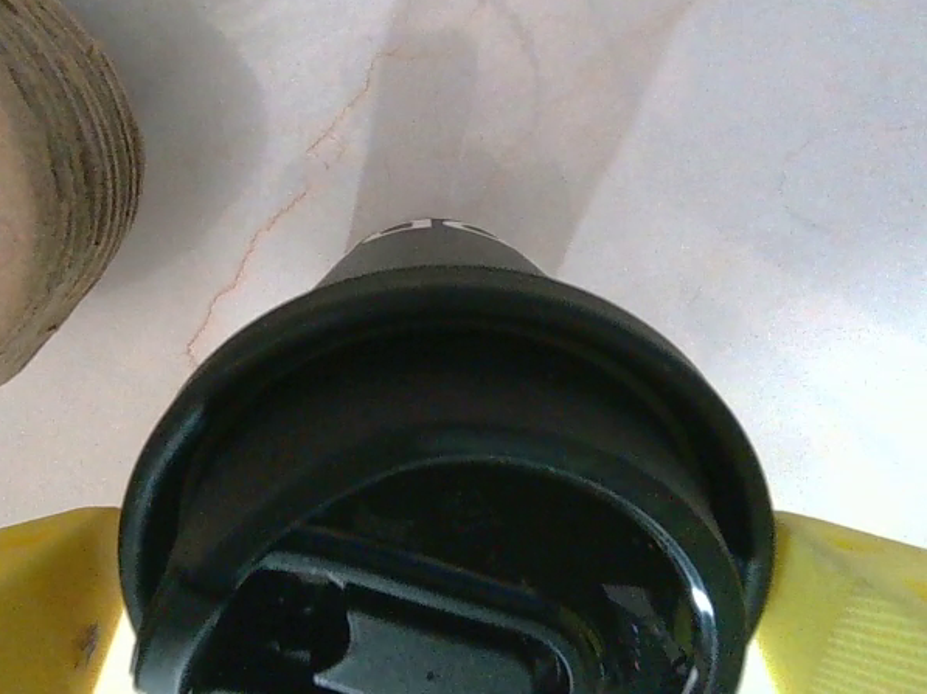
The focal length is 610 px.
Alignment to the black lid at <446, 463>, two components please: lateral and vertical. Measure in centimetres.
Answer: Right 0.1 centimeters, up 3.0 centimeters.
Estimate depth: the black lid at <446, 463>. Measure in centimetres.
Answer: 6.5 centimeters.
